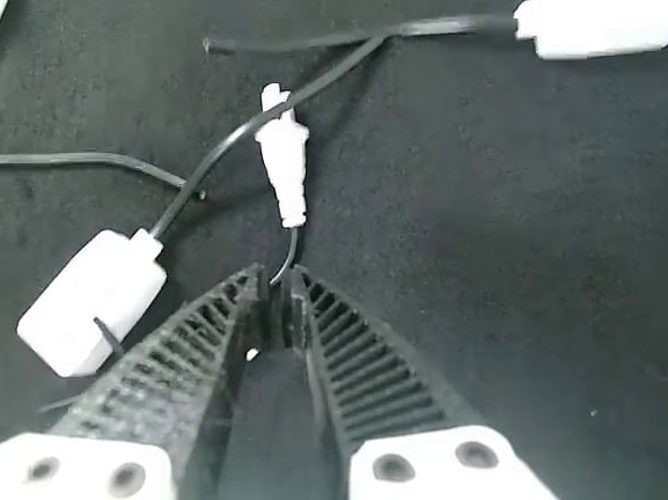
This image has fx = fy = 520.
Looking at the picture, what's the actual width of the white plug at pixel (112, 280) in millimeters? Answer: 34
I'd like the distance from the camera to the white plug at pixel (112, 280). In millimeters, please. Answer: 191
